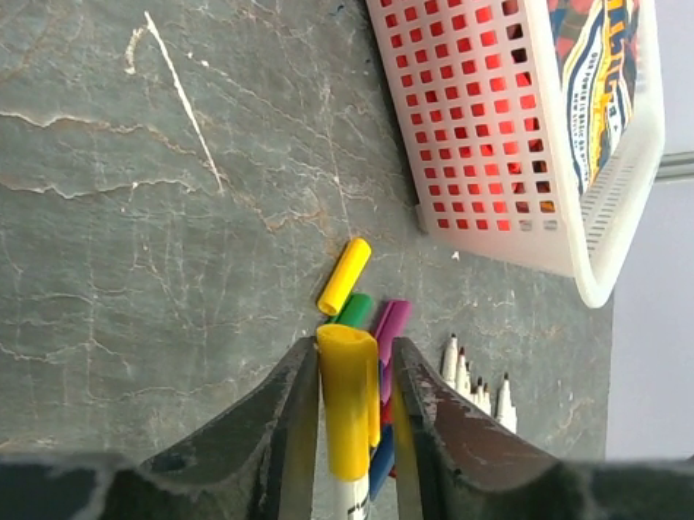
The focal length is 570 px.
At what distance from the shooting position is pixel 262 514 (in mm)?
61

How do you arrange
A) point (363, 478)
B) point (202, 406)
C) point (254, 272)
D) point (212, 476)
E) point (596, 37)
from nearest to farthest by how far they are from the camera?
point (212, 476) → point (363, 478) → point (202, 406) → point (254, 272) → point (596, 37)

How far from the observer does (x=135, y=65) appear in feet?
0.654

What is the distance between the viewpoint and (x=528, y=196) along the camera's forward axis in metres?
0.282

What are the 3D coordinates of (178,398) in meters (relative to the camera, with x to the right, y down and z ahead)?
(-0.061, 0.050, 0.206)

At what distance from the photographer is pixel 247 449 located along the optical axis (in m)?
0.079

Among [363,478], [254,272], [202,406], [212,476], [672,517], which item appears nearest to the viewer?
[672,517]

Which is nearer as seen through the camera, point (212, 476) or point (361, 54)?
point (212, 476)

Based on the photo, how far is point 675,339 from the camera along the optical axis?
77.2 centimetres

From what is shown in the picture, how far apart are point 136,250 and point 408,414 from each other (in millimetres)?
134

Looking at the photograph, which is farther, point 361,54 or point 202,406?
point 361,54

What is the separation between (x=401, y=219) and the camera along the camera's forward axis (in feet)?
1.108

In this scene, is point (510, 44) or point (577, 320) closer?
point (510, 44)

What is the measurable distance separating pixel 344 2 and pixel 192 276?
175 millimetres

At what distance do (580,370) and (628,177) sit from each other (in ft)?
0.973

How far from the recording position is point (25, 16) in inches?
6.72

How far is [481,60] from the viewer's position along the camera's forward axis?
26.6cm

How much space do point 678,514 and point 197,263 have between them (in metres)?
0.201

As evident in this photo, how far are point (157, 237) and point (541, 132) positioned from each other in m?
0.173

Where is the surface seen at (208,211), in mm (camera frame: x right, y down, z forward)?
(-53, -19, 222)

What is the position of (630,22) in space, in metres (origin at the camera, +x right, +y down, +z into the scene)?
(0.199, -0.167, 0.397)

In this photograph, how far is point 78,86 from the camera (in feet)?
0.600

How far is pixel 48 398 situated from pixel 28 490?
156 millimetres
